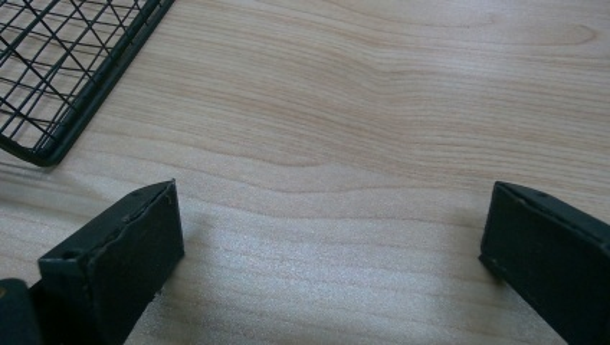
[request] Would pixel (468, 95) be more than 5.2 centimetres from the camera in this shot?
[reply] Yes
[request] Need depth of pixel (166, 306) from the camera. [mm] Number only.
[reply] 88
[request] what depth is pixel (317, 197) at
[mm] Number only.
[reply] 103
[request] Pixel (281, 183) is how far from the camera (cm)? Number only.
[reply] 10.5
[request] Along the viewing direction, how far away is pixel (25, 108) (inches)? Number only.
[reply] 4.7
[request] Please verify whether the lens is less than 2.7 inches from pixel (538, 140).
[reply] No
